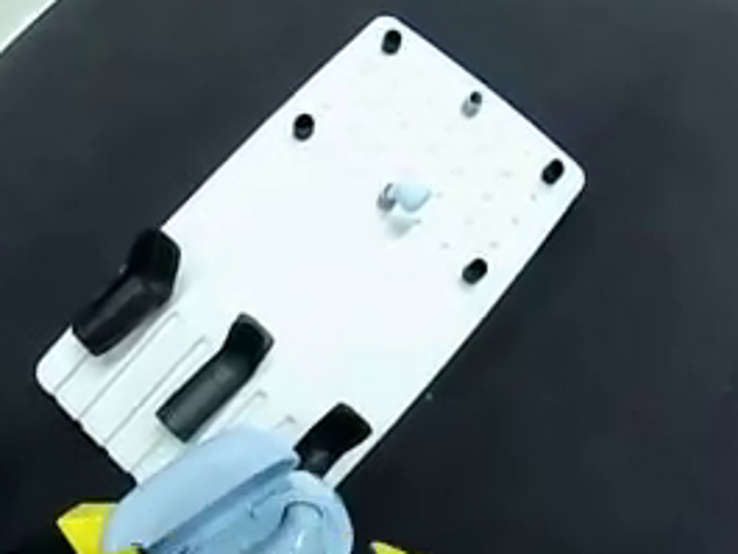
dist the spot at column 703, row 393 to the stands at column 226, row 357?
approximately 28.9 cm
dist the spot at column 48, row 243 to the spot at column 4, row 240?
approximately 3.0 cm
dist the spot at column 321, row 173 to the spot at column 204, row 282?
approximately 8.6 cm
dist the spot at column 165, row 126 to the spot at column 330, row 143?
approximately 9.5 cm
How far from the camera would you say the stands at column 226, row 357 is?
approximately 26.9 cm
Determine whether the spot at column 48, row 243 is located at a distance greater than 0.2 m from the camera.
yes
